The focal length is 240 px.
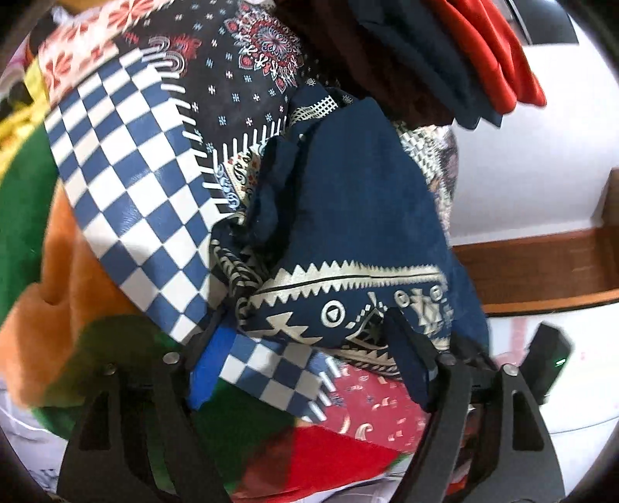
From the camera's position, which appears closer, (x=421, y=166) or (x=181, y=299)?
(x=181, y=299)

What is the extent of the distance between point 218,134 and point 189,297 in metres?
0.097

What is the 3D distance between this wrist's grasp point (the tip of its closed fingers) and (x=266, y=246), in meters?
0.043

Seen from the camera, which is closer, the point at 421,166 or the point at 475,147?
the point at 421,166

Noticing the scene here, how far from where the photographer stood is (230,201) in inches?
5.27

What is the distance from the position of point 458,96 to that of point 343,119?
0.532 ft

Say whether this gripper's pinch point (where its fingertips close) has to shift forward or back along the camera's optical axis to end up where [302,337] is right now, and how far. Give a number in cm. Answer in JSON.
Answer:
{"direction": "back", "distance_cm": 2.7}

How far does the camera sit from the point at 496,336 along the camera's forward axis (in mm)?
967

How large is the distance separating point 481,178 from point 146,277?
2.074 meters

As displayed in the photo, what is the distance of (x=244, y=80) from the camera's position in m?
0.135

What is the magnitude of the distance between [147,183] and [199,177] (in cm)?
3.1

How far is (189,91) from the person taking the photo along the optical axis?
0.336 feet

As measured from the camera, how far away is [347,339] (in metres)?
0.114

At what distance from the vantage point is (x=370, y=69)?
0.634ft

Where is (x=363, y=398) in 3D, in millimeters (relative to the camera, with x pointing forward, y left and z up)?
(131, -35, -98)

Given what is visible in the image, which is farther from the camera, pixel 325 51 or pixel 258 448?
pixel 325 51

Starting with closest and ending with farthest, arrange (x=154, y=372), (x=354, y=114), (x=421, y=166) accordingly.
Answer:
(x=154, y=372) → (x=354, y=114) → (x=421, y=166)

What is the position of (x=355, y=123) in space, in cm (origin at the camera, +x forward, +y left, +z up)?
(16.5, -3.6, 9.9)

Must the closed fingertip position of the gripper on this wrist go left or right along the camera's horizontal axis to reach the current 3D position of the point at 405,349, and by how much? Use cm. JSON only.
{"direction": "right", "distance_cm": 3.9}

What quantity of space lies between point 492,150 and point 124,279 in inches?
76.00

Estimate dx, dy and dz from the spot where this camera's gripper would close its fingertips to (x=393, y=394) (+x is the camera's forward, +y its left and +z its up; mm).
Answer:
(19, -64, -76)

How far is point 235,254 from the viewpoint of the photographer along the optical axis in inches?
4.85

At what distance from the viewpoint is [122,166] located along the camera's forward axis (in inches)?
3.09

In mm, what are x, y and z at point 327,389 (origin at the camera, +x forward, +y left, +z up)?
(121, -10, -81)

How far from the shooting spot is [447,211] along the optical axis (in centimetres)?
69.6

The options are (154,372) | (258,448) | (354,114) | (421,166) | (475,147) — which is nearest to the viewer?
(154,372)
